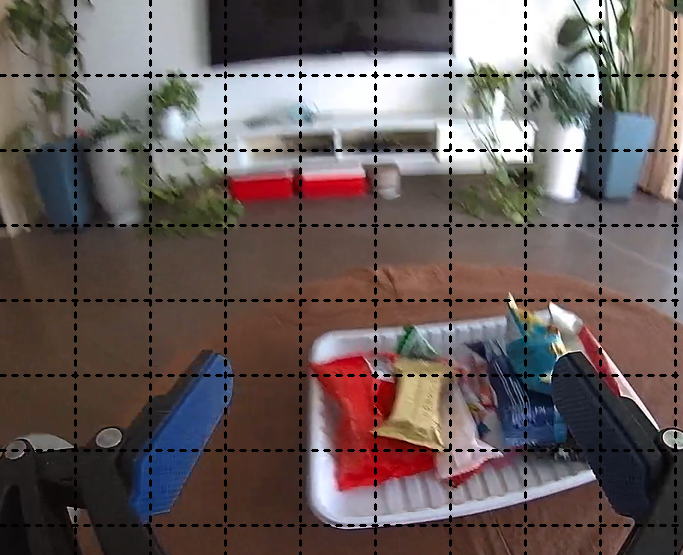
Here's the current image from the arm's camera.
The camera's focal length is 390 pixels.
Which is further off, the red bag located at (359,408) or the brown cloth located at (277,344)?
The farther one is the brown cloth.
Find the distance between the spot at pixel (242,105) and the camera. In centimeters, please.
The depth is 193.6 centimeters.
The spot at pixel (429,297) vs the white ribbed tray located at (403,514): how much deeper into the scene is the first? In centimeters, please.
The gap is 22.9 centimeters.
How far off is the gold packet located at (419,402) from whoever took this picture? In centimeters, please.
Roughly 24.6 centimeters.
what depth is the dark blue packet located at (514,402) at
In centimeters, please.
The camera is 24.0 centimeters from the dark blue packet located at (514,402).
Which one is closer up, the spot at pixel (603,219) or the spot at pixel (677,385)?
The spot at pixel (677,385) sits closer.
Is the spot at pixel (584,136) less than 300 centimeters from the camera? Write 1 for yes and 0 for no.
1
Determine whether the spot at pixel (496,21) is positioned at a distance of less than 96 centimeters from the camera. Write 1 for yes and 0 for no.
0
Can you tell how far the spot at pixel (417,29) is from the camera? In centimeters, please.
Approximately 168.6 centimeters.
